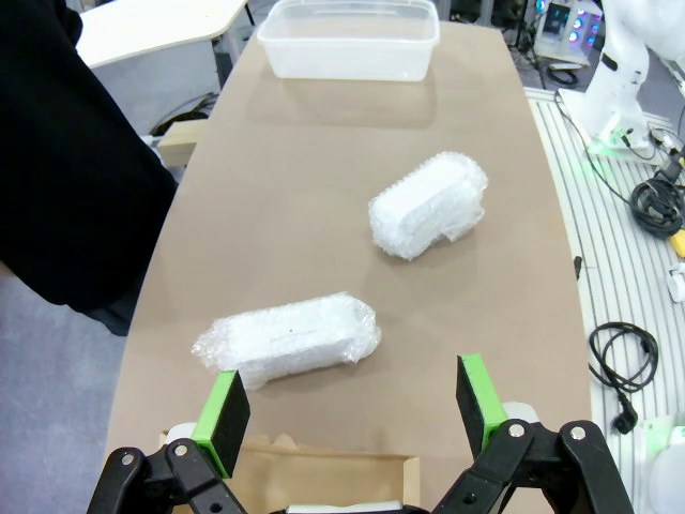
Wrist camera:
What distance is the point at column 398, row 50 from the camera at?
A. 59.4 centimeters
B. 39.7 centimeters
A.
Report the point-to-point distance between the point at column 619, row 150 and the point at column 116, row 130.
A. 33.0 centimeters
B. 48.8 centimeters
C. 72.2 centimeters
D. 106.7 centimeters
D.
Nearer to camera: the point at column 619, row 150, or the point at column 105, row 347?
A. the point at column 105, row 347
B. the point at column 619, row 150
B.
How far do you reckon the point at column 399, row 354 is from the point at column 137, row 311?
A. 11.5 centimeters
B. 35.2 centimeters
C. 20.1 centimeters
B.
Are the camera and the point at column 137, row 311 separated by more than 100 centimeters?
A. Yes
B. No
B.
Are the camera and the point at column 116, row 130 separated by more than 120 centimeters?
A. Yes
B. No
B.
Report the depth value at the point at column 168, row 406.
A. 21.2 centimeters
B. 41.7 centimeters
B.
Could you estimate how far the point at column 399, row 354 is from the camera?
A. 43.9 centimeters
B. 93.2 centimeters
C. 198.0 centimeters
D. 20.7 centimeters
A.
